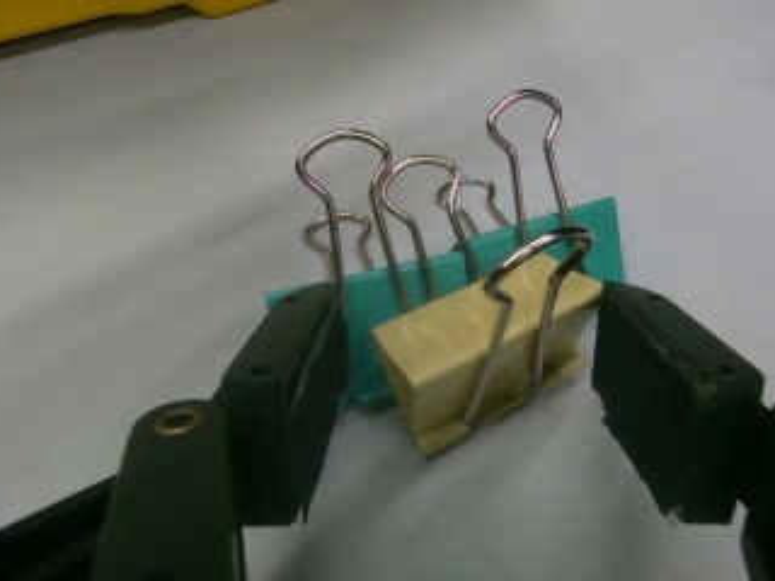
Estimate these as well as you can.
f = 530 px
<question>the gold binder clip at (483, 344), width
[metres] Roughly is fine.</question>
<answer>0.04 m</answer>
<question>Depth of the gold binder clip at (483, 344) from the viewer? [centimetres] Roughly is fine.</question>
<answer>9 cm</answer>
